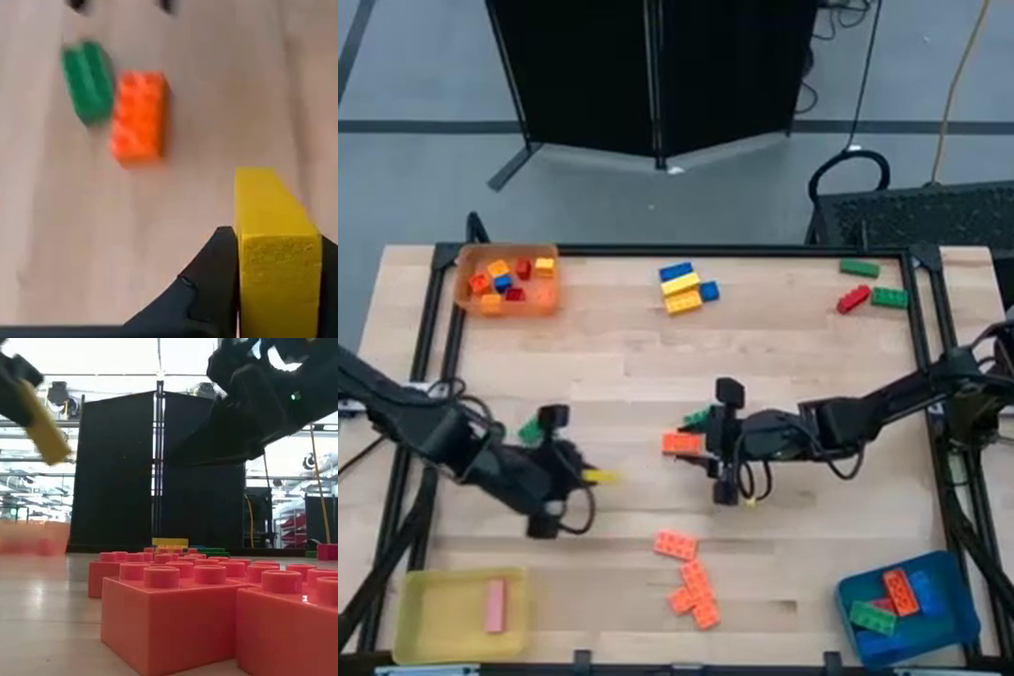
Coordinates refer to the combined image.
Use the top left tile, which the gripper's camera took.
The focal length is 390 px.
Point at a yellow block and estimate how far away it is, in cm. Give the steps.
Position in the image: (277, 259)
Edge pixels: (239, 262), (321, 262)
Span in the image = 321 - 239 = 82 px
Actual span ≈ 1.6 cm
Distance = focal length * actual span / span in the image = 390 * 1.6 / 82 = 7.6 cm
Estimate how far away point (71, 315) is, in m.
0.242
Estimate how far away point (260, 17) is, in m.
0.307
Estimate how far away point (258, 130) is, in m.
0.270
